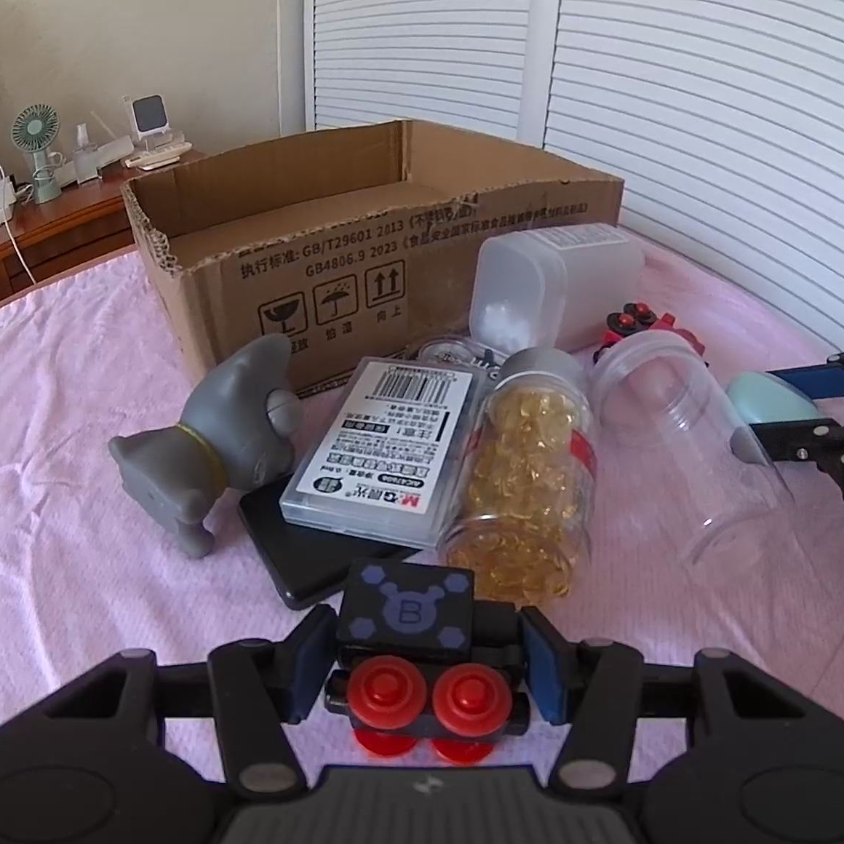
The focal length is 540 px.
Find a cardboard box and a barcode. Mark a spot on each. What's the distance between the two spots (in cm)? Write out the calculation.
Cardboard box: at (343, 241), depth: about 19.8 cm
Barcode: at (415, 385), depth: about 21.5 cm
Gap in the image plane: about 6.4 cm
Depth gap = 21.5 - 19.8 = 1.7 cm
Distance = sqrt(gap in the image plane^2 + depth gap^2) = sqrt(6.4^2 + 1.7^2) = 6.6 cm
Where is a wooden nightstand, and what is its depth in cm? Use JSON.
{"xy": [68, 231], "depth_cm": 66.9}
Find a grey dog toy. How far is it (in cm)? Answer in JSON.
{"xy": [241, 415], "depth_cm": 17.1}
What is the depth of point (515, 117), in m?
0.680
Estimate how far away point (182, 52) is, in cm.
84.0
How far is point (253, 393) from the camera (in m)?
0.172
